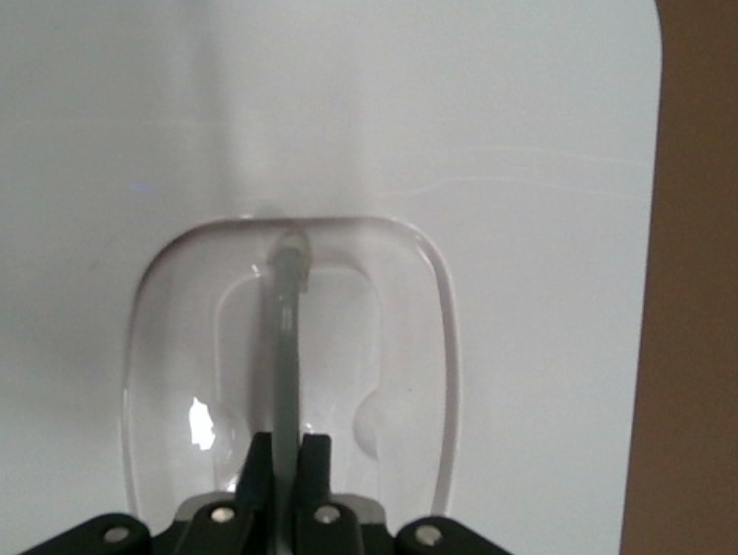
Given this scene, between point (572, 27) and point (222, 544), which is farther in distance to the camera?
point (572, 27)

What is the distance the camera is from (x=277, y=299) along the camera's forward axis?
0.17m

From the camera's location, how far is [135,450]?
17.8cm

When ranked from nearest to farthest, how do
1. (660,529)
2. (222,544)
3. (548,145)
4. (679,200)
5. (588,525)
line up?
(222,544)
(548,145)
(588,525)
(679,200)
(660,529)

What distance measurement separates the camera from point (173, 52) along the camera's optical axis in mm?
161

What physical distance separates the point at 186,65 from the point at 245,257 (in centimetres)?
5.6

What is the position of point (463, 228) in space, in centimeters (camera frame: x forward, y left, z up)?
(19.4, -3.0, 1.5)

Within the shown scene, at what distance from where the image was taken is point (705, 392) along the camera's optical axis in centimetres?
40.7

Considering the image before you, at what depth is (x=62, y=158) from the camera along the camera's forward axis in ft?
0.53

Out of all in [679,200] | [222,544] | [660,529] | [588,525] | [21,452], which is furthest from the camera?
[660,529]

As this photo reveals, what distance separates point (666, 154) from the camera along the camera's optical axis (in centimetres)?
37.1

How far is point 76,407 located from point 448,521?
0.373 ft

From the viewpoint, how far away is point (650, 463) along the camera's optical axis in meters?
0.41

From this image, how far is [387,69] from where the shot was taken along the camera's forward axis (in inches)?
7.03

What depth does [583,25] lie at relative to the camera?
189 mm

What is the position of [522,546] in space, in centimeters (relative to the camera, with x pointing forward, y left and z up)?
(22.0, -5.4, -9.5)

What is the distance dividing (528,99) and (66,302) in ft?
0.49

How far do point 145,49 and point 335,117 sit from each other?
0.183ft

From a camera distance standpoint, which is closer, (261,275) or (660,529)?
(261,275)

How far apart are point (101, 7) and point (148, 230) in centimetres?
6.1

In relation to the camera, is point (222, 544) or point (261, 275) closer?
point (222, 544)

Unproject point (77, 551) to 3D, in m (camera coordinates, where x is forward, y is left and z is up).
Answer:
(0.104, 0.051, -0.048)

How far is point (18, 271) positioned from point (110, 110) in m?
0.05
